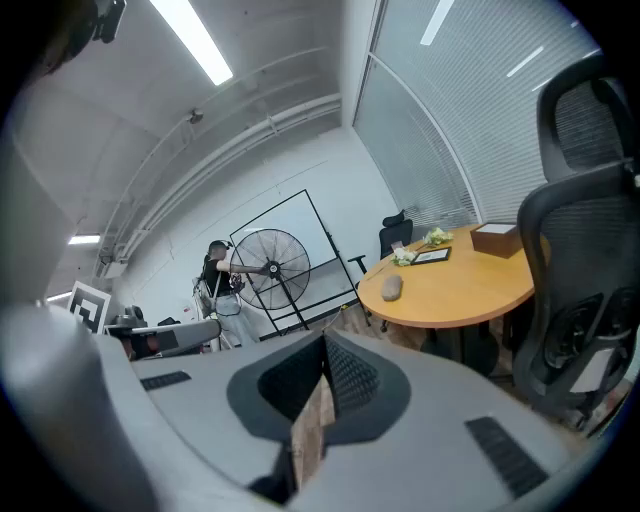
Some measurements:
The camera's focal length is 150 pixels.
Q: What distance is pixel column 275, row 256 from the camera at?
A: Approx. 1414 mm.
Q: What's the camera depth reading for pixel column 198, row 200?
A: Approx. 2123 mm.
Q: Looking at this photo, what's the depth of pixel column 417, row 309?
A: Approx. 422 mm.
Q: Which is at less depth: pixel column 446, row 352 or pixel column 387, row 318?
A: Pixel column 387, row 318.
